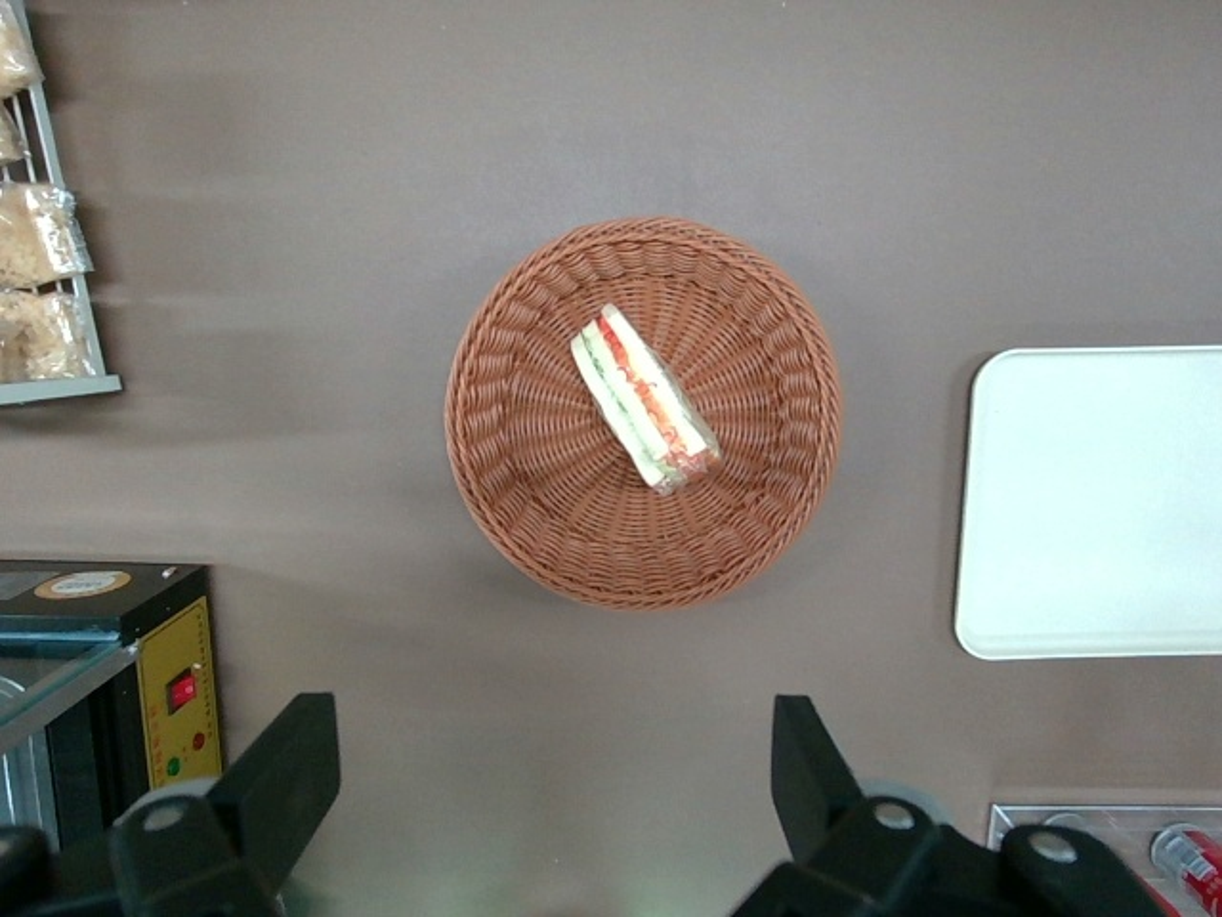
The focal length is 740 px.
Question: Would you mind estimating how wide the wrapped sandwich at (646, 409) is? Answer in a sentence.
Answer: Side to side, the width of the wrapped sandwich at (646, 409) is about 5.4 cm.

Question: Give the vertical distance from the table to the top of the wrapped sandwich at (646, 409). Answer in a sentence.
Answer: The top of the wrapped sandwich at (646, 409) is 13.5 cm above the table.

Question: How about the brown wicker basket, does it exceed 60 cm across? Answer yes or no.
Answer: no

